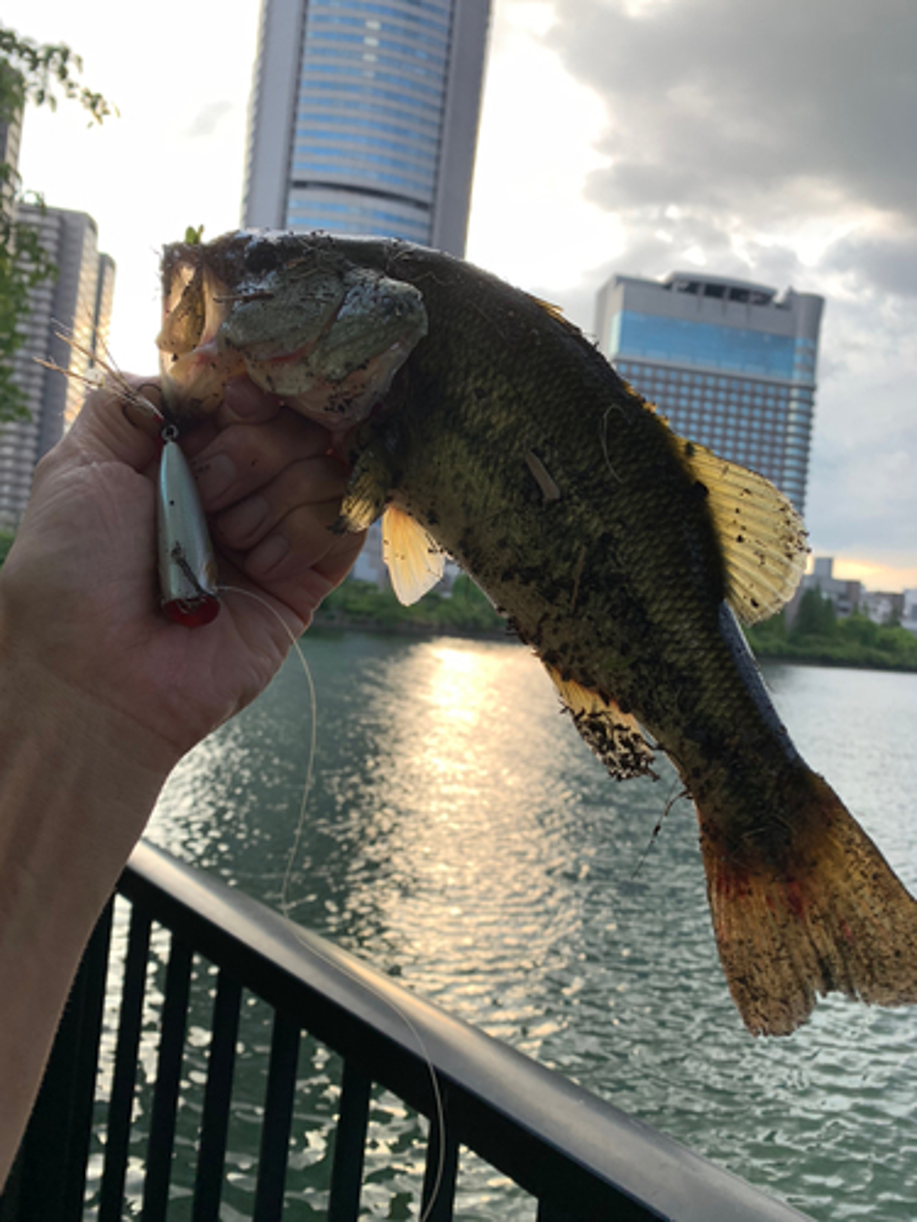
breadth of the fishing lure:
1.7 cm
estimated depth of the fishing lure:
43.5 cm
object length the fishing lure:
6.7 cm
